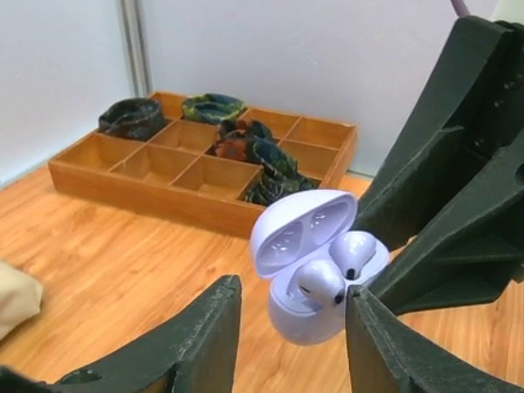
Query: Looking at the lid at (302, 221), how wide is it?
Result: 2.1 cm
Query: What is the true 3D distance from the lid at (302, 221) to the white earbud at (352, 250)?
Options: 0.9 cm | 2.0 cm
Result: 2.0 cm
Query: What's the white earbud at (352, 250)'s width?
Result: 1.3 cm
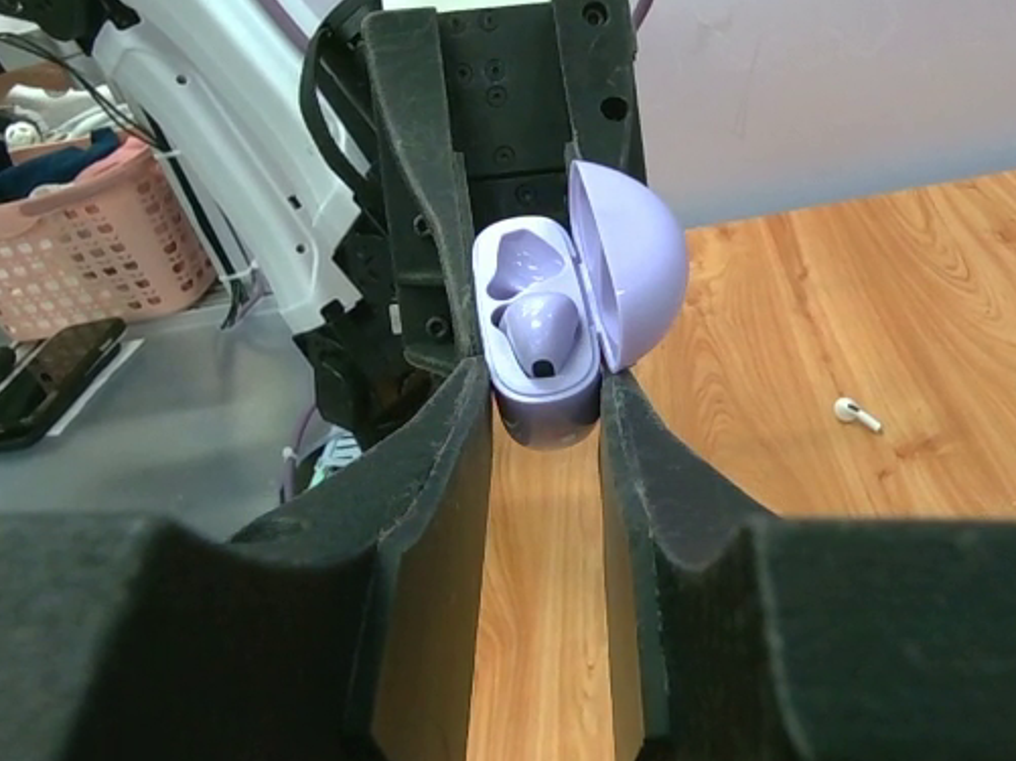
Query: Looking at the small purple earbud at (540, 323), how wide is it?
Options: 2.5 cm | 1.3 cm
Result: 1.3 cm
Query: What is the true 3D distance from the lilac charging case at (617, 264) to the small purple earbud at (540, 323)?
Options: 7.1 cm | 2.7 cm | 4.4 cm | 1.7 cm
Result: 1.7 cm
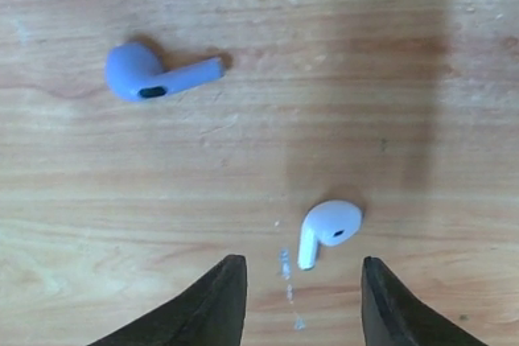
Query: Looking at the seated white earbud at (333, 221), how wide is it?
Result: 1.4 cm
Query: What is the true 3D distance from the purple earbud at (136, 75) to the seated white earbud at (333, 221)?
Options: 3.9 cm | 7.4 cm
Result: 7.4 cm
